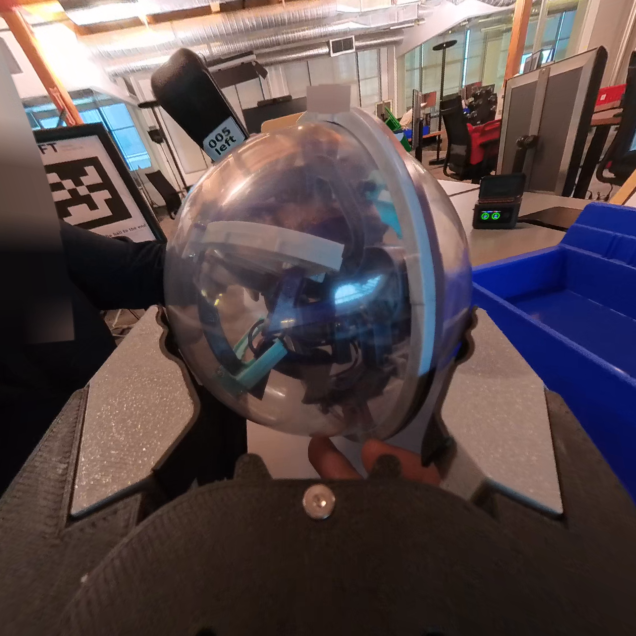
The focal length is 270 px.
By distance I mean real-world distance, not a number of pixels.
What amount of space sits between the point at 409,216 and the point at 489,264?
1.020ft

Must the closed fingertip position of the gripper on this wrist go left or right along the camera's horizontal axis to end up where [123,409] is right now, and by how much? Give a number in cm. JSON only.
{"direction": "left", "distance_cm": 5.1}

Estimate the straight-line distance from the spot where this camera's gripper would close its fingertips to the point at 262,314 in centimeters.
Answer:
5.8

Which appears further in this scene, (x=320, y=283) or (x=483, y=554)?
(x=320, y=283)

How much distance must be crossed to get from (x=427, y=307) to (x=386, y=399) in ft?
0.123

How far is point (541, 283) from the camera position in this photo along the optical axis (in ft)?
1.122

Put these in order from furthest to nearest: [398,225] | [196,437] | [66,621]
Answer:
[398,225]
[196,437]
[66,621]

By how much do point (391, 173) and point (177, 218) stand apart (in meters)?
0.090

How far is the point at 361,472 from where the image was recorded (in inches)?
8.06

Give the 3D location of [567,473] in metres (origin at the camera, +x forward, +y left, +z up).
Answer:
(0.058, -0.055, -0.034)

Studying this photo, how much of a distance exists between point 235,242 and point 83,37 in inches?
284.75

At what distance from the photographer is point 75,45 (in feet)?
13.730

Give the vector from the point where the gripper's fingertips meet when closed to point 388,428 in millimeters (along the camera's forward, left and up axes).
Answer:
(-51, -27, -56)

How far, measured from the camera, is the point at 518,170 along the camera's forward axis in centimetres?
77.7

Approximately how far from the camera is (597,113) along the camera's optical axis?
1.964m

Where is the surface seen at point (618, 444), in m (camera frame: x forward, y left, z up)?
(0.136, -0.153, -0.064)

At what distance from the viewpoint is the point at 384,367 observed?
3.76 inches

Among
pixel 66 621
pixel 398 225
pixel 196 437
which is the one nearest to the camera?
pixel 66 621

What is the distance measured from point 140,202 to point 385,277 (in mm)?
838

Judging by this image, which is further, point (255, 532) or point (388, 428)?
point (388, 428)

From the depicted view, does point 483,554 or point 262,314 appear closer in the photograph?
point 483,554

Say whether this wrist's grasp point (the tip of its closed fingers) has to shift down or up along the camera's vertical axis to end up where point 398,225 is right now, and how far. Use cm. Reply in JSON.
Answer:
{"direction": "up", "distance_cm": 1.7}

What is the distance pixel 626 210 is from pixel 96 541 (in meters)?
0.439

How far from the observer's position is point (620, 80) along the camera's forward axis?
491.0 centimetres

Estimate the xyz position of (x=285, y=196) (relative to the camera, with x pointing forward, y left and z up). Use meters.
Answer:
(0.100, 0.012, 0.045)

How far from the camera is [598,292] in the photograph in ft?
0.996

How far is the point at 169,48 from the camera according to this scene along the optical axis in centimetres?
474.5
